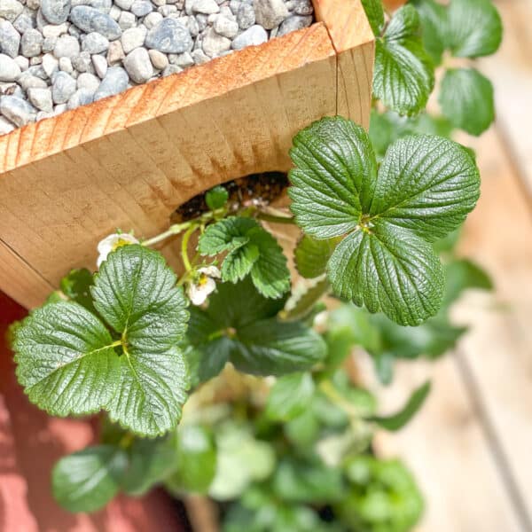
Along the viewing direction, how far away is the gray pebble @ (x=95, y=21)?
Its depth is about 49.8 cm.
Calculate the distance from the green leaf @ (x=144, y=339) to the white strawberry flower @ (x=113, y=245).
About 5.7 cm.
distance camera the green leaf @ (x=144, y=339)
The green leaf @ (x=144, y=339) sits about 48.7 cm away.
